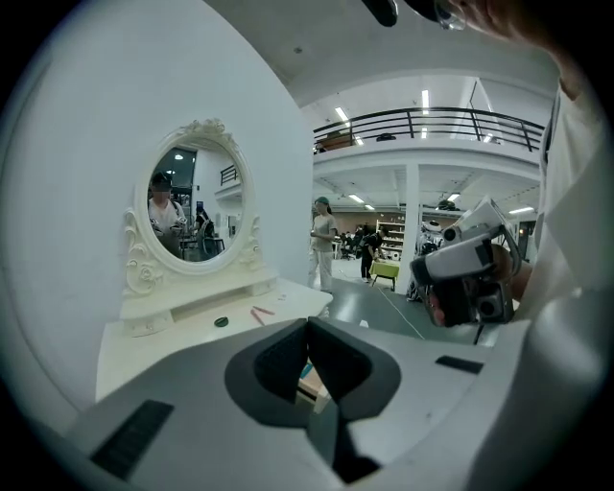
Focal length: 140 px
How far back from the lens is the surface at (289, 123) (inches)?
Looks like 35.4 in.

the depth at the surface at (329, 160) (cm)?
298.6 cm.

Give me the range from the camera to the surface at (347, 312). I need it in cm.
Maybe 192.8 cm.

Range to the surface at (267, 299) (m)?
The camera is 0.690 m from the surface at (267, 299).

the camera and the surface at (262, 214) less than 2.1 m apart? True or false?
True

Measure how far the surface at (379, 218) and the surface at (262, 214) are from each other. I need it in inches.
They're about 209.4 in apart.

